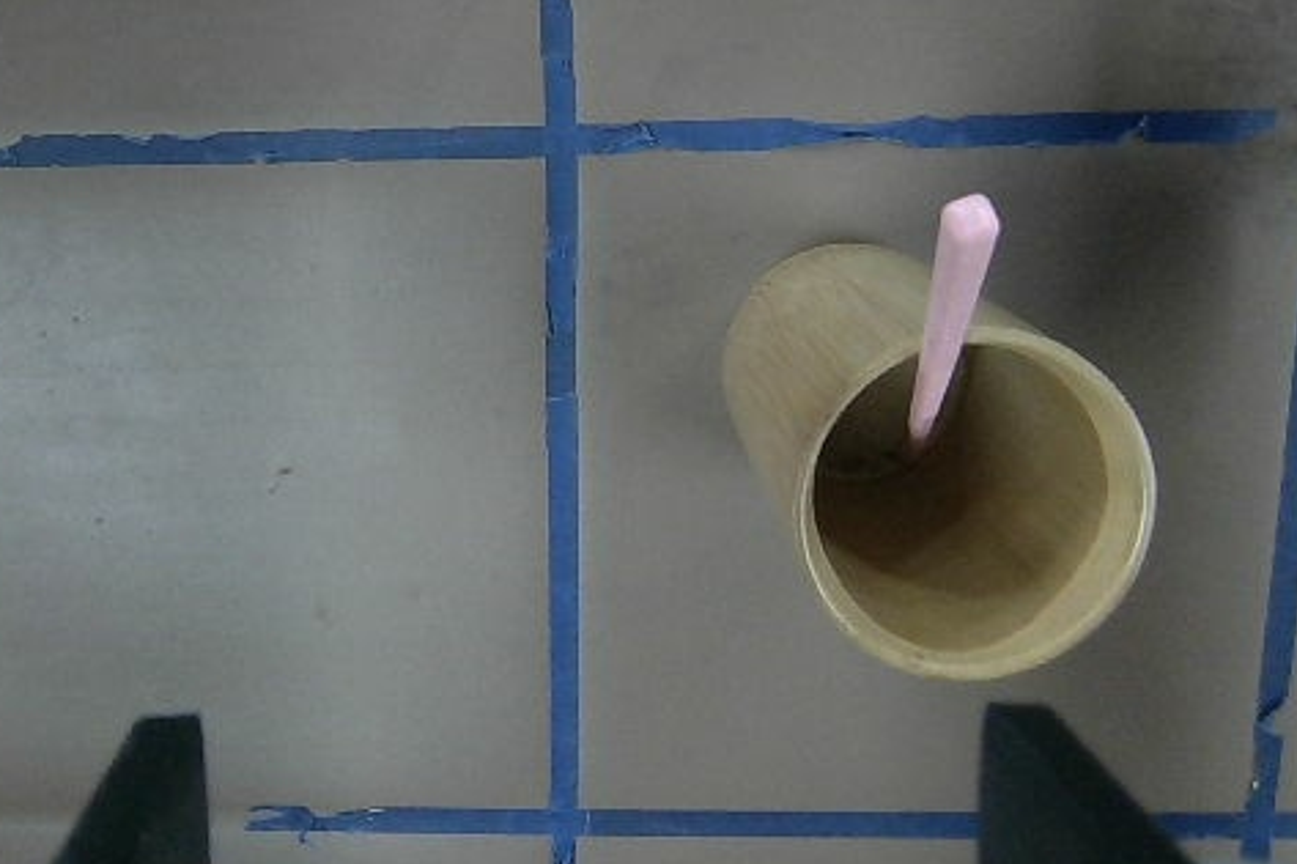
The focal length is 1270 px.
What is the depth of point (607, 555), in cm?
42.4
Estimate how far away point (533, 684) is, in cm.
43.4
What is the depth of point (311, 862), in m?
0.452
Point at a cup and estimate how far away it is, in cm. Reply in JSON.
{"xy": [969, 555], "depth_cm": 33.7}
